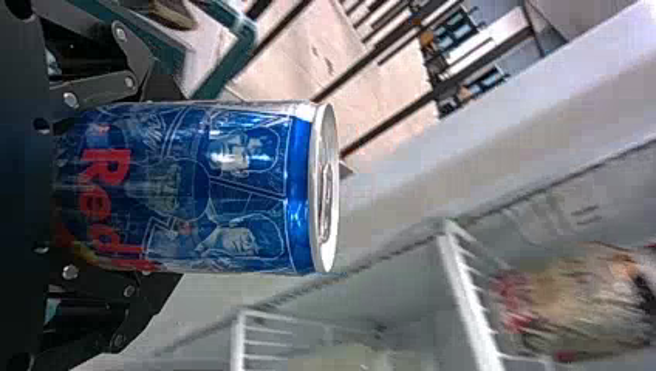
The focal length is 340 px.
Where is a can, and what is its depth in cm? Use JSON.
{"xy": [192, 186], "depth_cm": 9.7}
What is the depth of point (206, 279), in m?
0.375
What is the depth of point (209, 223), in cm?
9.9
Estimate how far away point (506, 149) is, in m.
0.235
